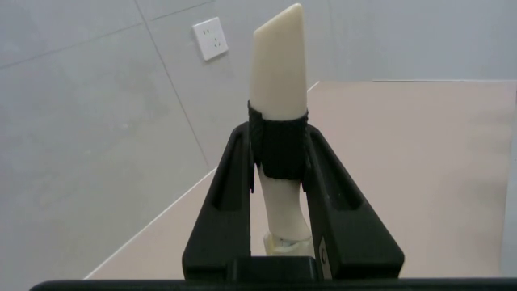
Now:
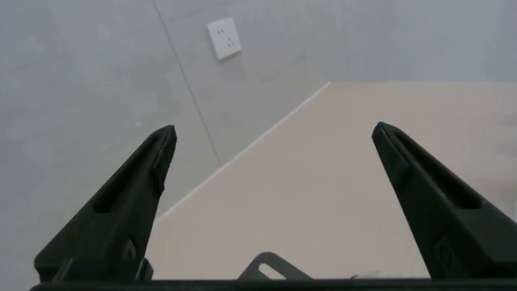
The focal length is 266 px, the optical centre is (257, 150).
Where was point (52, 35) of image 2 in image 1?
[24, 35]
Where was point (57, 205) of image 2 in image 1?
[35, 216]
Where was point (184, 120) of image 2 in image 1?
[170, 122]
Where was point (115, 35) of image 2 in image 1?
[95, 36]
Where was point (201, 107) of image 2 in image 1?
[188, 110]
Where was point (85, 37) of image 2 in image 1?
[62, 38]
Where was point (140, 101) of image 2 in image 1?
[123, 104]
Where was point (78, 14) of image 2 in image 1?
[54, 14]
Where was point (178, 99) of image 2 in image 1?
[164, 101]
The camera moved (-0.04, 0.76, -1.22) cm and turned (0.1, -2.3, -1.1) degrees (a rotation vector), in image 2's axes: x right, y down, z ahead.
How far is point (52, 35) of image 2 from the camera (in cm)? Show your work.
In image 1: (24, 35)
Lens distortion: small
Without the rotation = (24, 35) rotated by (-0.1, 2.3, 1.1) degrees = (45, 35)
Shift in x = 45 - 52 = -7 px, too small to triangulate
Estimated depth ≈ 45.7 cm
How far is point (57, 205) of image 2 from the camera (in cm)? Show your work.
In image 1: (35, 216)
Lens distortion: small
Without the rotation = (35, 216) rotated by (-0.1, 2.3, 1.1) degrees = (51, 210)
Shift in x = 51 - 57 = -6 px, too small to triangulate
Estimated depth ≈ 49.2 cm
